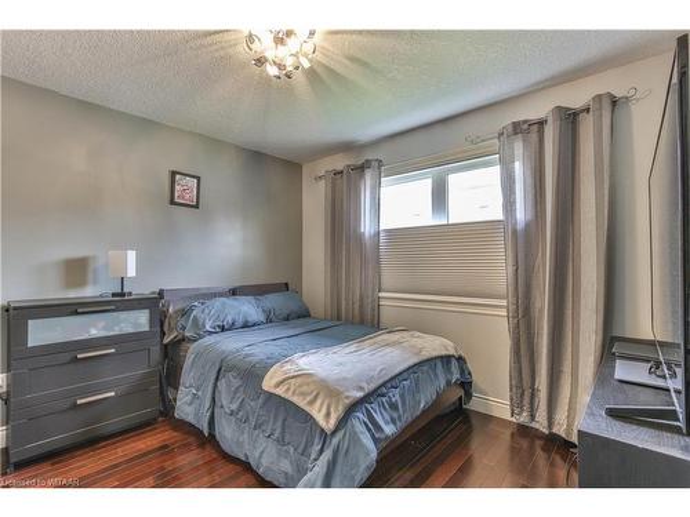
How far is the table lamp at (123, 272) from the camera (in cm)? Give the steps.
Endpoints: (122, 250), (124, 297)
True size ≈ 33.9 cm
Size in pixels = √((124 - 122)² + (297 - 250)²) = 47 px
Focal length ≈ 320 px
Depth = focal length · true size / size in pixels = 320 · 33.9 / 47 = 230.8 cm
